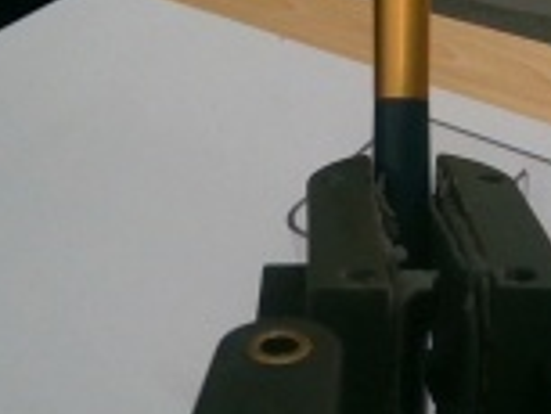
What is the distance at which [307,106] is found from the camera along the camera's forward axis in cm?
43.9

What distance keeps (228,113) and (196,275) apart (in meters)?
0.12

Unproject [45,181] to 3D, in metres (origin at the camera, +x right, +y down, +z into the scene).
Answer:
(-0.122, -0.014, 0.427)

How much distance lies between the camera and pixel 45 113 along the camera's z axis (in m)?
0.48

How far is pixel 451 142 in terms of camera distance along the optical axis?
0.24 m

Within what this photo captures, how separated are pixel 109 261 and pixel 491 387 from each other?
0.31 m

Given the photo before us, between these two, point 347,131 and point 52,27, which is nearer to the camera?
point 347,131

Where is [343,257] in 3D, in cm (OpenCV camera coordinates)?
(0.7, 0.5, 8.2)

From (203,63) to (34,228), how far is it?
157 mm

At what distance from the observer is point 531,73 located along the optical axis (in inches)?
18.19

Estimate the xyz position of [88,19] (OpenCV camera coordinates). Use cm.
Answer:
(-13.2, -13.3, 56.4)

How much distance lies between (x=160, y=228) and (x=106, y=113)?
0.380 feet

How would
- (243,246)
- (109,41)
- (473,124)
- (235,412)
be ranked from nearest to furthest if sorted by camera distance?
(235,412) < (243,246) < (473,124) < (109,41)

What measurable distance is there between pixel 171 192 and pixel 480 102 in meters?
0.17

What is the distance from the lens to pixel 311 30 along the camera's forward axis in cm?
54.5

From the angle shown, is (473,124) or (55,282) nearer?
(55,282)

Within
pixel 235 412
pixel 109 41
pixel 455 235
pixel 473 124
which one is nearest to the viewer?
pixel 235 412

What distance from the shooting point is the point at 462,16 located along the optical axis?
5.788 feet

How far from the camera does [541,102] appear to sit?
1.439ft

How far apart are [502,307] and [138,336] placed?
274 mm

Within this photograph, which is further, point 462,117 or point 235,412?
point 462,117

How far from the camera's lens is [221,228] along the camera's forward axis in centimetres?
37.4

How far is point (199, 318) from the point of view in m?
0.34
